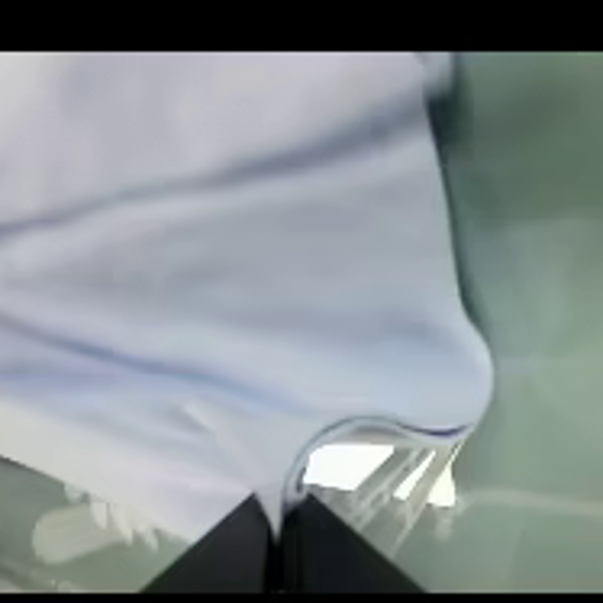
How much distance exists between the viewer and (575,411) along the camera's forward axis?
202 millimetres

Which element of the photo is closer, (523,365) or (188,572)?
(188,572)

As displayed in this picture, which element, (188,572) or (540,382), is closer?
(188,572)

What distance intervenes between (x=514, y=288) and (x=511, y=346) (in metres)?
0.02

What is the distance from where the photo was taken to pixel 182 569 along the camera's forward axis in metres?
0.14

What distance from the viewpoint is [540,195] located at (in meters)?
0.18

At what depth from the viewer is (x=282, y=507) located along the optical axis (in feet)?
0.58

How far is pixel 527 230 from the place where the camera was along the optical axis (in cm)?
19.0

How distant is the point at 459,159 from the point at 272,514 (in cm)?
10.0

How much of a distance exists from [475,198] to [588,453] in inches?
3.04

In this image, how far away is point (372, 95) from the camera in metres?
0.20

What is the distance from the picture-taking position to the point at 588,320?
0.19 meters

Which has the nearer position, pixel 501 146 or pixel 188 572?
pixel 188 572

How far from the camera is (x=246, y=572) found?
0.440ft

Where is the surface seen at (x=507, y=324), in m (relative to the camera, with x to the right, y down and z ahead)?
(0.056, 0.006, 0.203)

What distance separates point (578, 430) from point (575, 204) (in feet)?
0.21

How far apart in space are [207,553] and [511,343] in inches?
4.14

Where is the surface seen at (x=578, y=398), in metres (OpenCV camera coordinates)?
(0.074, 0.026, 0.200)

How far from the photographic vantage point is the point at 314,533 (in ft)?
0.51

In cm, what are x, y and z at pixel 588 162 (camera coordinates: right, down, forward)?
(6.5, -3.1, 17.4)
